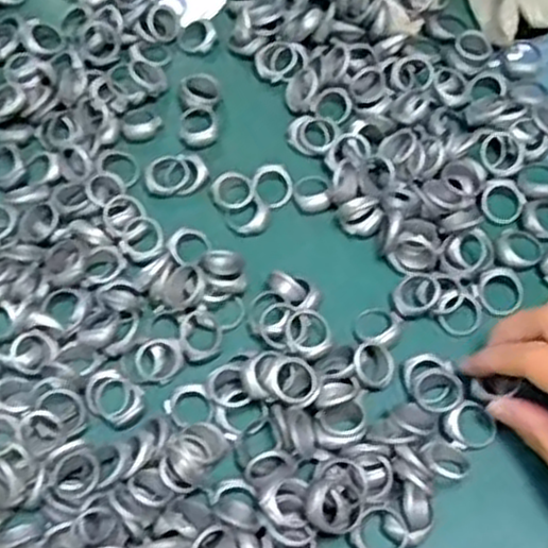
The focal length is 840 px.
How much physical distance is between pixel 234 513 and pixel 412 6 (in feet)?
1.02

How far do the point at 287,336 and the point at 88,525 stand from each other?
0.12 meters

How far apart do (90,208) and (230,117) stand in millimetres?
96

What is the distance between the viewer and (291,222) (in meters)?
0.44

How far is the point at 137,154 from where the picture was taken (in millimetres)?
458

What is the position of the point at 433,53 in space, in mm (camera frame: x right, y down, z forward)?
(91, -125, 482)

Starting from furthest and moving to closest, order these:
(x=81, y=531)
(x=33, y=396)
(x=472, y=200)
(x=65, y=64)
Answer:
1. (x=65, y=64)
2. (x=472, y=200)
3. (x=33, y=396)
4. (x=81, y=531)

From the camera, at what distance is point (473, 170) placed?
1.426 ft

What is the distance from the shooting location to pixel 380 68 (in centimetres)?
47.1

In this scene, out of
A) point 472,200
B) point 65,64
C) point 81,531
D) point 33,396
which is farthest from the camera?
point 65,64

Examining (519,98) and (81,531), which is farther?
(519,98)

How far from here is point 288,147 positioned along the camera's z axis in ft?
1.51

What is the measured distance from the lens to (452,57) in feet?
1.57

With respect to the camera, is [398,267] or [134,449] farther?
[398,267]

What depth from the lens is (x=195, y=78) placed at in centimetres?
47.6

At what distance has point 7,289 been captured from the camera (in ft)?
1.35

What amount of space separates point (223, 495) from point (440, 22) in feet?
0.98

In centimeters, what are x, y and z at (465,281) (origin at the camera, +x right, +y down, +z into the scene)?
(9.3, 0.4, 40.7)

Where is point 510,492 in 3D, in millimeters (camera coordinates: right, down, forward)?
(103, 95, 365)

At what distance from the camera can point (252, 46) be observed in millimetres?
492

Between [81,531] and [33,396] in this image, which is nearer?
[81,531]

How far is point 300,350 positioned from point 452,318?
0.08 metres

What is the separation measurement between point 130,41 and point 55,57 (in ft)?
0.14
